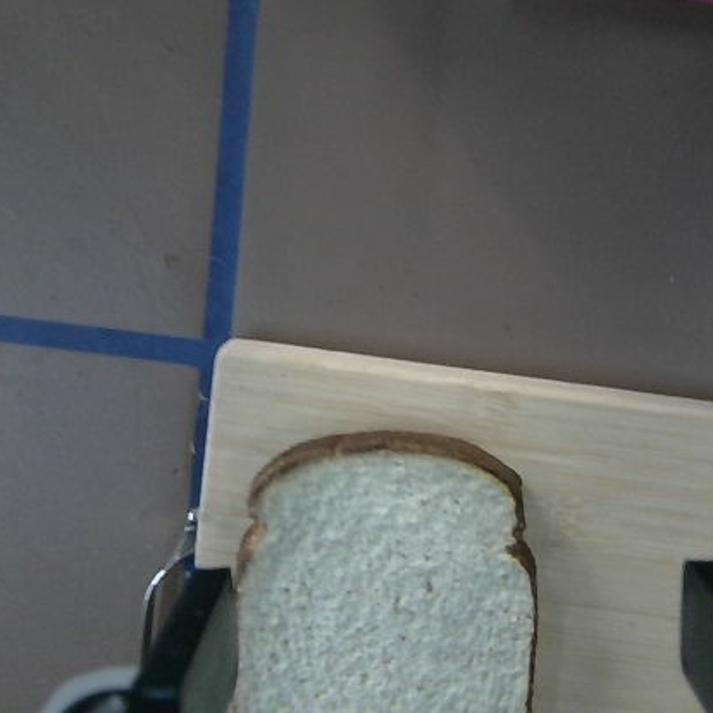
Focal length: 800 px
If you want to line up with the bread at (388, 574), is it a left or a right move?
left
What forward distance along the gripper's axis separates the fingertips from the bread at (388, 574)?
0.099 metres
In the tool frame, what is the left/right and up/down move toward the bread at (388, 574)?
0.014 metres left and 0.044 metres down
